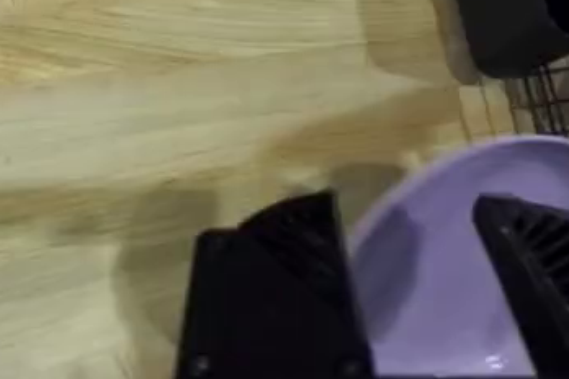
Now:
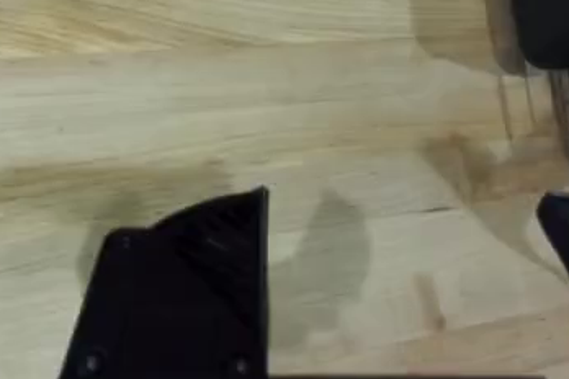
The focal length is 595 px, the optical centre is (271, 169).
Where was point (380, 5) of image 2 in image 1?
[329, 14]
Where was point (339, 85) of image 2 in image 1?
[292, 96]
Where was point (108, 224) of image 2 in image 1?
[63, 252]
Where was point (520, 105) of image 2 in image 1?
[475, 105]
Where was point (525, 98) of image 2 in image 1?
[480, 98]
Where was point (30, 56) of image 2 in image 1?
out of view
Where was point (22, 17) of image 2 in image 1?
out of view
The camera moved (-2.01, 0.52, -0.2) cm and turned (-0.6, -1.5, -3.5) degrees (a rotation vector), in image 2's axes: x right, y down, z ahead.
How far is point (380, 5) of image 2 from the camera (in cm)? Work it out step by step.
Same point in image 1: (329, 14)
Lens distortion: small
Corrected for the turn = (329, 14) rotated by (0.6, 1.5, 3.5) degrees = (355, 11)
Parallax in x = 355 - 380 = -25 px
Pixels from centre = 355 - 271 = 84 px
Depth = (focal length · move right - pixels from centre · move ahead) / parallax = (595 · (-2.01) - 84 · (-0.2)) / (-25) = (-1195.95 - (-16.8)) / (-25) = -1179.15 / (-25) = 47.2 cm
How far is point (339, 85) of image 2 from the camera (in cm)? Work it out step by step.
Same point in image 1: (292, 96)
Lens distortion: small
Corrected for the turn = (292, 96) rotated by (0.6, 1.5, 3.5) degrees = (312, 91)
Parallax in x = 312 - 339 = -27 px
Pixels from centre = 312 - 271 = 41 px
Depth = (focal length · move right - pixels from centre · move ahead) / parallax = (595 · (-2.01) - 41 · (-0.2)) / (-27) = (-1195.95 - (-8.2)) / (-27) = -1187.75 / (-27) = 44.0 cm
